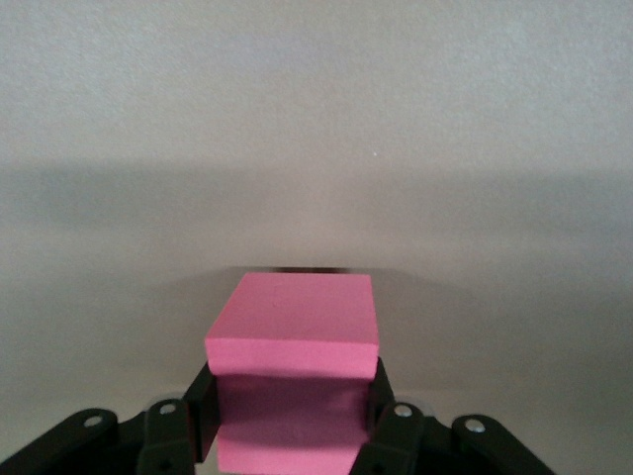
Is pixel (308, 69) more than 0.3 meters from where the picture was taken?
No.

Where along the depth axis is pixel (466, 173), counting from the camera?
0.186 meters.

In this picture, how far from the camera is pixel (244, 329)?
0.135 meters.

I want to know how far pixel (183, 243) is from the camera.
0.199 meters.

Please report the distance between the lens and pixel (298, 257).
0.200 meters.

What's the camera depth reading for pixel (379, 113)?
0.179 meters.

